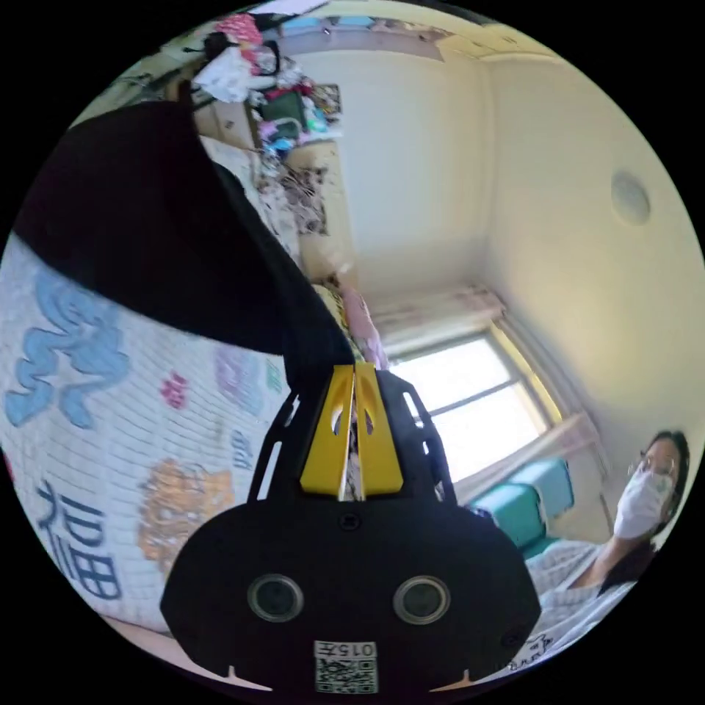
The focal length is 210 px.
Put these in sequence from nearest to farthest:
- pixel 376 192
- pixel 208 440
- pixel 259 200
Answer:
pixel 208 440, pixel 259 200, pixel 376 192

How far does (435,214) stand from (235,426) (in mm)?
2548

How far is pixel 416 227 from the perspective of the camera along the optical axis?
1.98 meters

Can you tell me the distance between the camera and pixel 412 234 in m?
2.05

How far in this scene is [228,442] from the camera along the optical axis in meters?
0.34

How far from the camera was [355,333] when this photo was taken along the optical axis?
171.5 cm

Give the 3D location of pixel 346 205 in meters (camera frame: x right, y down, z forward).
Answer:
(-0.076, -1.536, 1.733)

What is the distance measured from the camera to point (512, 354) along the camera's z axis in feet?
6.87

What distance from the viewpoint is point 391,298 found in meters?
2.73

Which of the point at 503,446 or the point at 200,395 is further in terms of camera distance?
the point at 503,446

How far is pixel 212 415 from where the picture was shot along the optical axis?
320 millimetres

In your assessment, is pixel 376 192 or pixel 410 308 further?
pixel 410 308

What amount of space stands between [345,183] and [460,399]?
2479 mm

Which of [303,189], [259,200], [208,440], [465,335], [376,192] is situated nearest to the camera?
[208,440]

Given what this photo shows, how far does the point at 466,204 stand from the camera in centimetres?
172.3

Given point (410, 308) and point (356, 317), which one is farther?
point (410, 308)

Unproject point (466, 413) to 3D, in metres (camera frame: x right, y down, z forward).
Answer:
(1.157, 0.551, 1.908)

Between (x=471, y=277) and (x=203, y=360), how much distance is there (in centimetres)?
317.7

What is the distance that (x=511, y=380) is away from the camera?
1956mm

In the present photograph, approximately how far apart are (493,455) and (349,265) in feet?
8.33

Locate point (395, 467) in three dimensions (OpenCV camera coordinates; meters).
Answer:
(0.014, 0.038, 0.066)

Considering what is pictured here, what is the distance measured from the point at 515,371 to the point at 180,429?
279.6 centimetres

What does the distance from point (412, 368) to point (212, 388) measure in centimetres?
227.6
